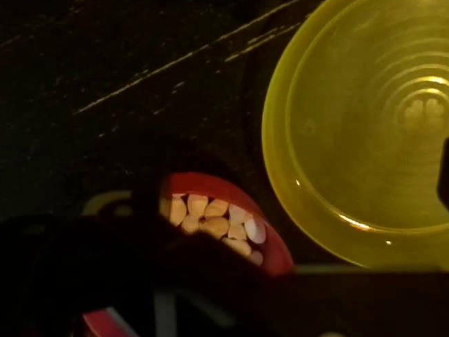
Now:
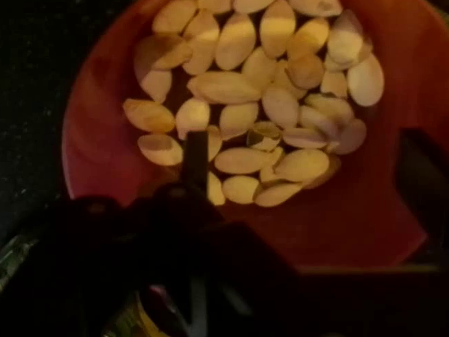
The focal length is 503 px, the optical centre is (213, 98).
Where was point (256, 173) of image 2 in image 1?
hidden
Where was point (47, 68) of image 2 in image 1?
[57, 187]
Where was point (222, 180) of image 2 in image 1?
hidden
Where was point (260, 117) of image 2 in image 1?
hidden
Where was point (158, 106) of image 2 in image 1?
hidden
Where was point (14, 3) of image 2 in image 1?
[50, 150]
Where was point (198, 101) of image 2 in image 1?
hidden
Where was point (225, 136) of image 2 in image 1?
hidden
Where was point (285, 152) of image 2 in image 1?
hidden
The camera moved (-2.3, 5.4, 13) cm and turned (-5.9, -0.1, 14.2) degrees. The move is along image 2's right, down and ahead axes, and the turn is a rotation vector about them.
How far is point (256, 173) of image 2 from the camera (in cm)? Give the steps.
Same point in image 1: hidden, so can't triangulate
Depth ≈ 19.4 cm
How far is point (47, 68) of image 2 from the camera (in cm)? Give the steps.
Same point in image 1: (57, 187)
Lens distortion: small
Without the rotation = (57, 187) rotated by (5.9, 0.1, -14.2) degrees = (80, 169)
Shift in y = 169 - 68 = 101 px
Pixels from centre = 169 - 98 = 71 px
Depth = (focal length · move down - pixels from centre · move ahead) / shift = (503 · 5.4 - 71 · 13) / 101 = (2716.2 - 923) / 101 = 1793.2 / 101 = 17.8 cm
